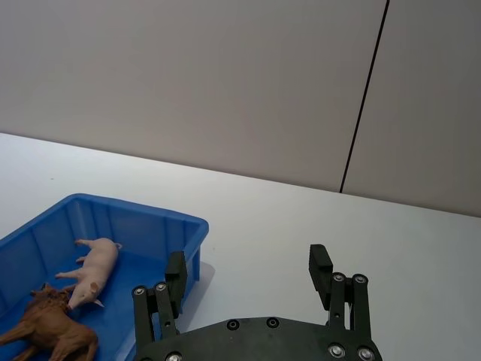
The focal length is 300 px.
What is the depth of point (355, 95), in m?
0.467
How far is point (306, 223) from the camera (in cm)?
45.2
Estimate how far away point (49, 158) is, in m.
0.591
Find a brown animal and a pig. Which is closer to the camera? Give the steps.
Brown animal: pixel (49, 326), depth ≈ 24.6 cm
Pig: pixel (93, 270), depth ≈ 31.0 cm
Comparison: 24.6 < 31.0
Answer: brown animal
